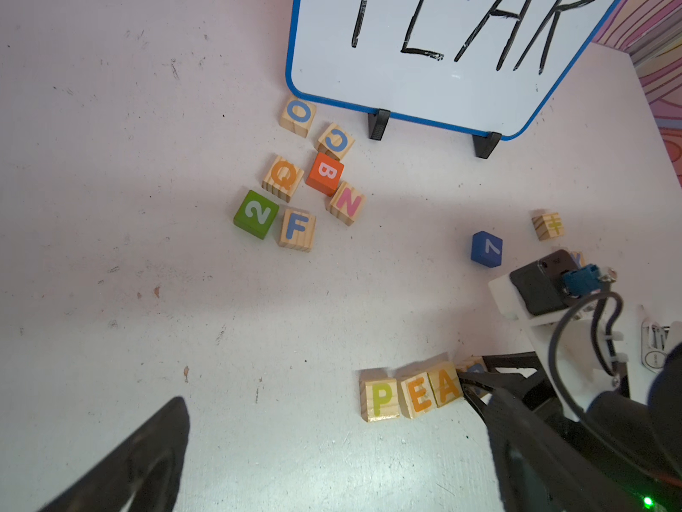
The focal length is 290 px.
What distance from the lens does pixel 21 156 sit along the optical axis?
0.683ft

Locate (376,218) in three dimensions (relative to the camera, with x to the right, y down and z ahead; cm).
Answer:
(3.6, -3.7, 30.5)

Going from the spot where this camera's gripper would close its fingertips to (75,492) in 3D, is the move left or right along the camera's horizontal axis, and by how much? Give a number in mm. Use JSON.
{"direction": "left", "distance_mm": 52}

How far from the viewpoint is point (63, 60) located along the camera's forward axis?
0.767ft

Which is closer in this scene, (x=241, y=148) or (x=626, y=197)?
(x=241, y=148)

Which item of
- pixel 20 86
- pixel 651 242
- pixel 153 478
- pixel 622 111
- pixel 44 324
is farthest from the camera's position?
pixel 622 111

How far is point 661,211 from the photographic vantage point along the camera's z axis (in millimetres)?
493

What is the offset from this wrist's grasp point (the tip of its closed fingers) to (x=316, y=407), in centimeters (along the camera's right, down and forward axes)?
(-1.6, 7.0, 14.6)

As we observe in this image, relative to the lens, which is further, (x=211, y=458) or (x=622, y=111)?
(x=622, y=111)

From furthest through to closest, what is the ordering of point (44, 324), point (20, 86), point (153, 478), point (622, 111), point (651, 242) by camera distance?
point (622, 111)
point (651, 242)
point (20, 86)
point (44, 324)
point (153, 478)

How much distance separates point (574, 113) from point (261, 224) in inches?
21.09

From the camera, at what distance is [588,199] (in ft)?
1.430

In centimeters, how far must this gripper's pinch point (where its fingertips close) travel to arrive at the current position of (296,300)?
16.5

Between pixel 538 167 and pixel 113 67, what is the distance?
512 mm

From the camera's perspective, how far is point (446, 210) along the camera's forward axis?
1.116 feet

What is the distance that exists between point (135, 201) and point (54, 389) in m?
0.137

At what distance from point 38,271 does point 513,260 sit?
17.98 inches

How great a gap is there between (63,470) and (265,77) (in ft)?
1.136

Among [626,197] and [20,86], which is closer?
[20,86]

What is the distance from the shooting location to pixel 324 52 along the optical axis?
26.3 centimetres

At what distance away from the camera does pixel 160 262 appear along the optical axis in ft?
0.740

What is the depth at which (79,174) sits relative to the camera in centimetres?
21.9

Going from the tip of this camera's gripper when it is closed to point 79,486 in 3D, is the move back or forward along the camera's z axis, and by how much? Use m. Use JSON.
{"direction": "back", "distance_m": 0.036}

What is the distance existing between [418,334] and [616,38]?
0.751 meters

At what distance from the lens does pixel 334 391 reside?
0.250m

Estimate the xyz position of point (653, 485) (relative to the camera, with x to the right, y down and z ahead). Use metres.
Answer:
(0.166, 0.115, 0.164)

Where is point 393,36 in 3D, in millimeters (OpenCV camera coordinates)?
(48, -190, 266)
